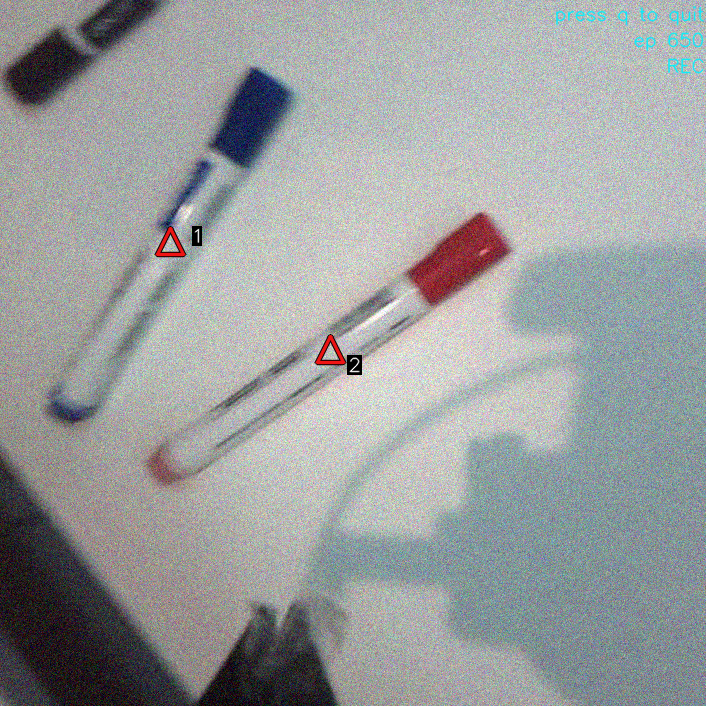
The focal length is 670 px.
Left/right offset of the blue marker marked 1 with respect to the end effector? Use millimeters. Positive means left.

58

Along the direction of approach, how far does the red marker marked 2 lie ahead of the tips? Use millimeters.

140

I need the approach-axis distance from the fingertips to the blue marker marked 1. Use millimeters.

165

